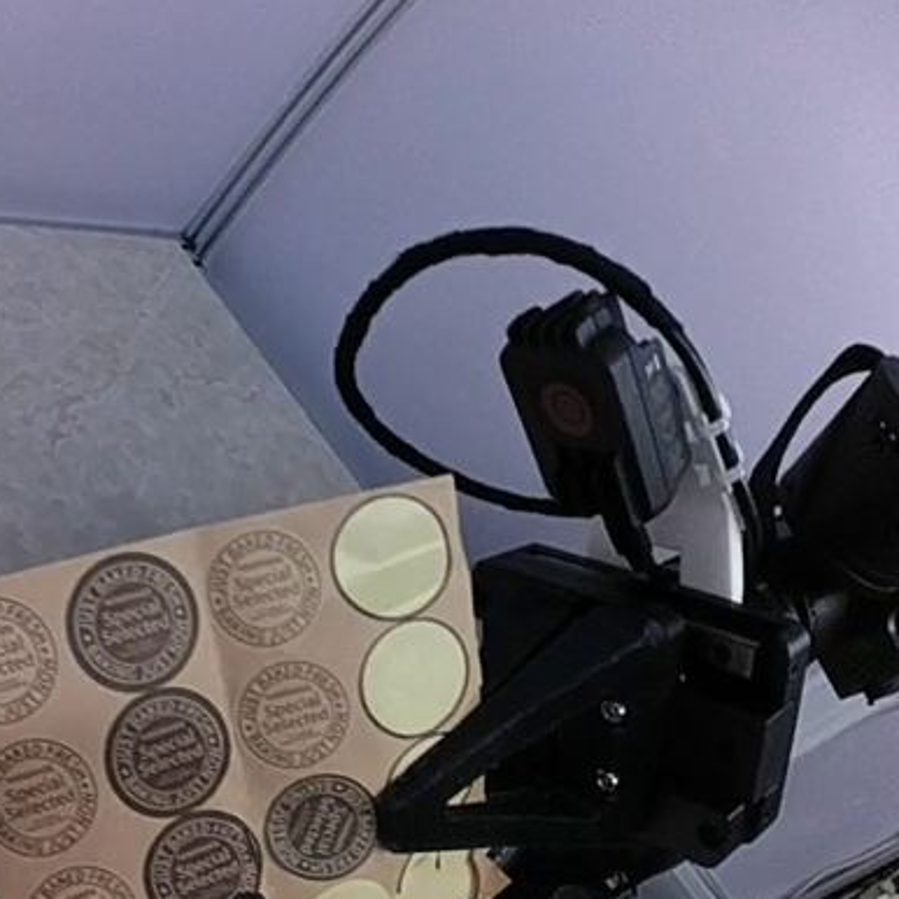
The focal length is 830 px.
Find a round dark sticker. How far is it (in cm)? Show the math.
Location: (133, 620)
Opposite edges: (132, 555), (132, 690)
Span in the image = 690 - 555 = 135 px
Real span: about 2.6 cm
Depth = focal length * real span / span in the image = 830 * 2.6 / 135 = 16.0 cm
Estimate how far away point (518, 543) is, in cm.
82.3
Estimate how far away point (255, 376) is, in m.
0.822
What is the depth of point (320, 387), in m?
0.920
